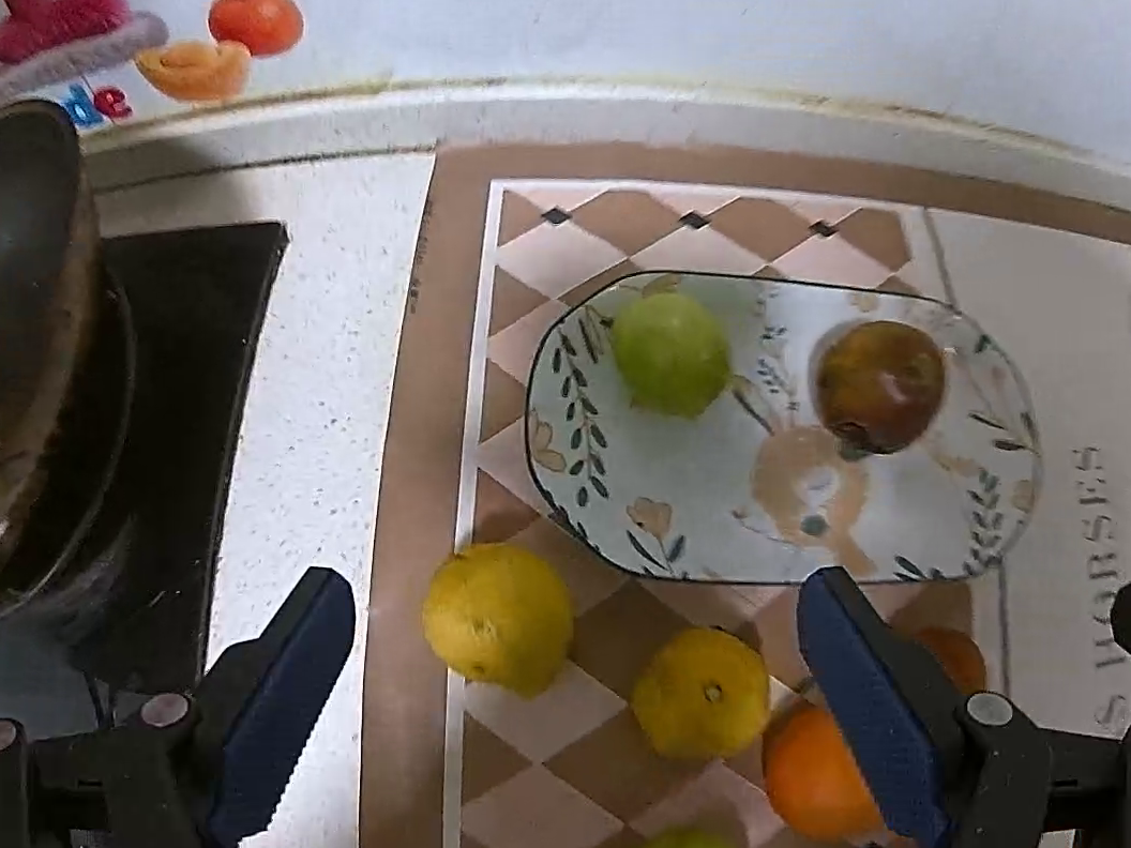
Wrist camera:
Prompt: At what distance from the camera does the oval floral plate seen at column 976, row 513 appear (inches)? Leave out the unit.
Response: 11.6

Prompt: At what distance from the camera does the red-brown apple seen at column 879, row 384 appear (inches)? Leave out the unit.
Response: 11.0

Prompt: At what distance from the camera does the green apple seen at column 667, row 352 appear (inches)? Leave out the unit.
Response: 11.4

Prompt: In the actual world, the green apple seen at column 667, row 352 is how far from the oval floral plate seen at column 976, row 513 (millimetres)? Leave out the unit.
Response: 189

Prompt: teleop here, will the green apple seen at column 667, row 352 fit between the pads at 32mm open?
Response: No

